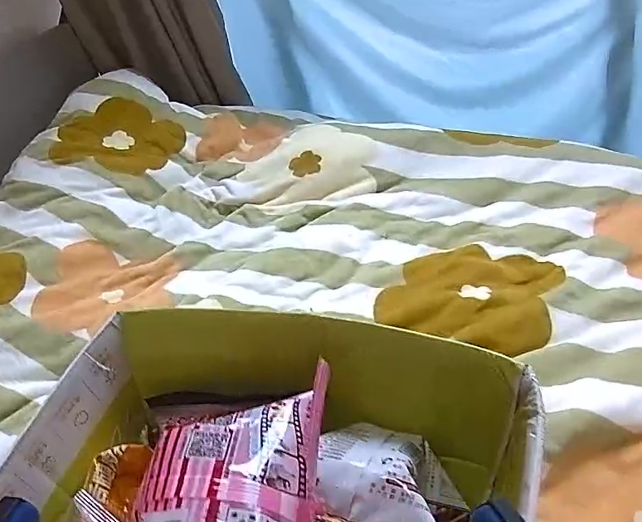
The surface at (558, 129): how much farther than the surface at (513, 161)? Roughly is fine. 0.29 metres
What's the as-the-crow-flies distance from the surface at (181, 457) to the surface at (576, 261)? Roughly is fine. 0.73 metres
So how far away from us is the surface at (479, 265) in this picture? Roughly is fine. 0.75 metres
